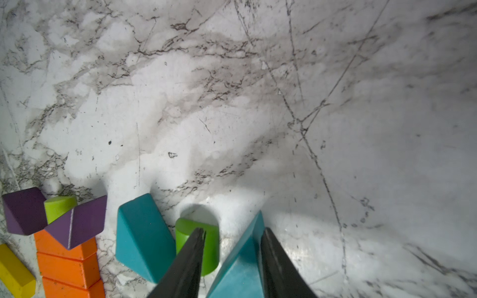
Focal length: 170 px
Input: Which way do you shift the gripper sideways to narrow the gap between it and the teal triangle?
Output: left
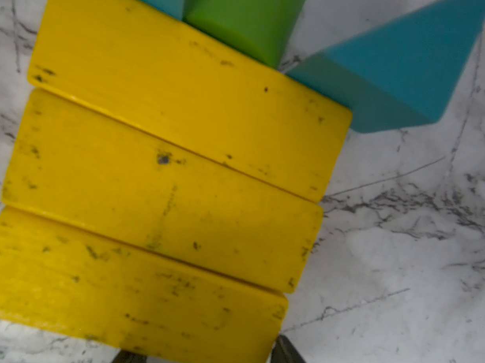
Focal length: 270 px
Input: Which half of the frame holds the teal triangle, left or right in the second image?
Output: right
